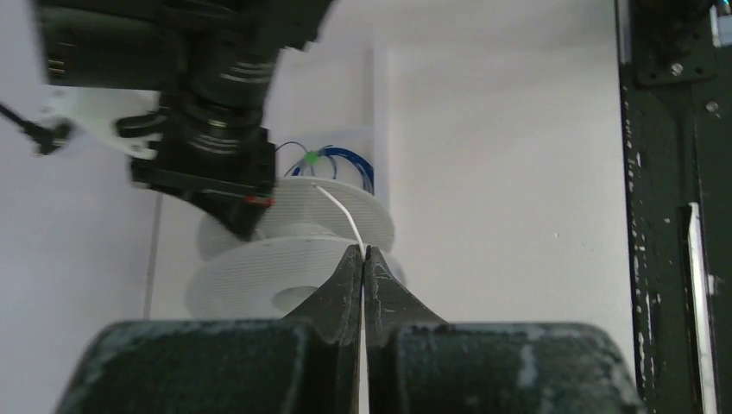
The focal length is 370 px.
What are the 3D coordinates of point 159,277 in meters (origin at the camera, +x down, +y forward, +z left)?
(0.119, 0.636, 0.360)

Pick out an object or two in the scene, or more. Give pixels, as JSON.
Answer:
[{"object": "white cable", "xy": [351, 222]}]

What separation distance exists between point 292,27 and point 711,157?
452 millimetres

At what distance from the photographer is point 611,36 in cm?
44.1

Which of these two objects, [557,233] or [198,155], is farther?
[557,233]

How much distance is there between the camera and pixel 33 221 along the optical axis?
50.0cm

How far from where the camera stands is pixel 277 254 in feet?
0.94

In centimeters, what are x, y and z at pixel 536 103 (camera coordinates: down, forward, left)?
(-13.1, 46.0, -21.0)

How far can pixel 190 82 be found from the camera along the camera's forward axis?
0.21m

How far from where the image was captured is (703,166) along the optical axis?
388mm

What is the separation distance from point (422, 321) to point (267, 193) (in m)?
0.23

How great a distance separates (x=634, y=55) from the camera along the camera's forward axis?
426 millimetres

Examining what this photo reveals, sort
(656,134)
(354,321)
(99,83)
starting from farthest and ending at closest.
1. (656,134)
2. (99,83)
3. (354,321)

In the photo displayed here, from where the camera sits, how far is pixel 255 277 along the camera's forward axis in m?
0.30

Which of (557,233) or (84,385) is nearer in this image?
(84,385)

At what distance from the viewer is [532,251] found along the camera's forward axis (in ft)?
1.44

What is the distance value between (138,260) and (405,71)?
0.54 m

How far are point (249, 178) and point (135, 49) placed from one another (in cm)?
11.3
